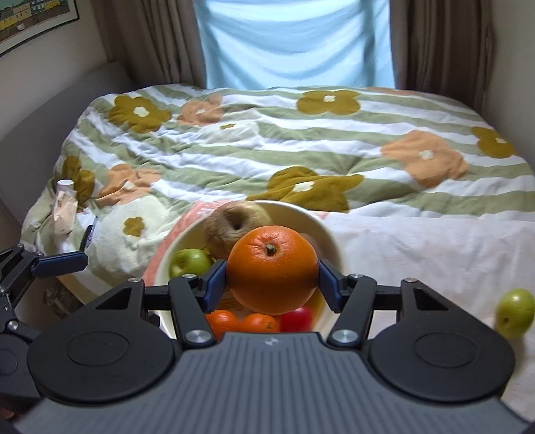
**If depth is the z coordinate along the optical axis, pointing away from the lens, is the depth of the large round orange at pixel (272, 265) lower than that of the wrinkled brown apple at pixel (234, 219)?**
yes

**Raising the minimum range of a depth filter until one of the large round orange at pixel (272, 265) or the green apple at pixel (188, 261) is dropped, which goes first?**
the large round orange

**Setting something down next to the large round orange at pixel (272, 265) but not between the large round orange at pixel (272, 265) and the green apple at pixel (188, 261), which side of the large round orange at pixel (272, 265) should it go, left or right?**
right

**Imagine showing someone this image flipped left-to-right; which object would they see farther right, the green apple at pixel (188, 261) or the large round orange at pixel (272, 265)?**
the green apple

